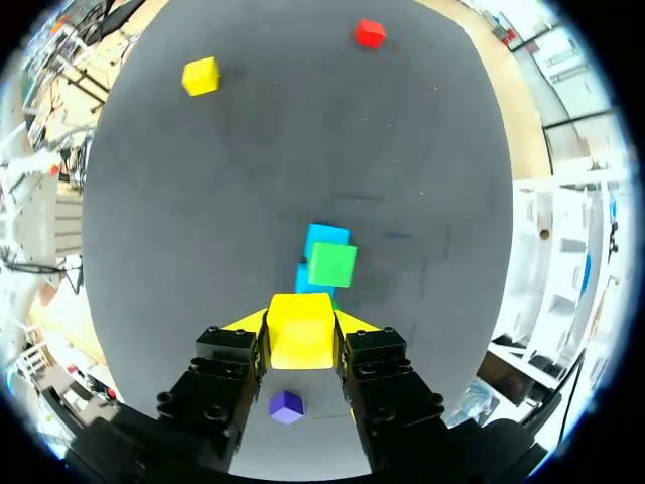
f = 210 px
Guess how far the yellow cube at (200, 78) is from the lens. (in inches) 6.1 inches
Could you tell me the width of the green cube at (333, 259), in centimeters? 3.2 centimeters
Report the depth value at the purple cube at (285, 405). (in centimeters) 18.4 centimeters
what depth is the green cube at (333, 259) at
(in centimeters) 14.7 centimeters
